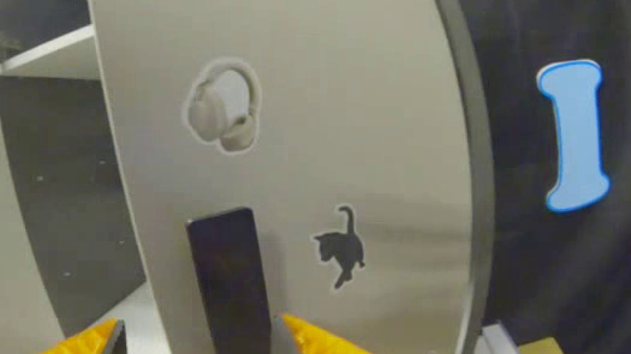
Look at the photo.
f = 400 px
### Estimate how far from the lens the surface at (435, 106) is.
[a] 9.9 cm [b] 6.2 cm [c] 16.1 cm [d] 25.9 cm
[d]

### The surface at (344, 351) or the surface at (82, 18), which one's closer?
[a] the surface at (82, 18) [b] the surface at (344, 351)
[b]

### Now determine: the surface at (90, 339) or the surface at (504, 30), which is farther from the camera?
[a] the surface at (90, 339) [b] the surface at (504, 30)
[b]

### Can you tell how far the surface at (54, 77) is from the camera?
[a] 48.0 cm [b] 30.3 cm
[a]

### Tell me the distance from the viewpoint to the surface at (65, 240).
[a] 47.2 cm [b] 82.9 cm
[a]

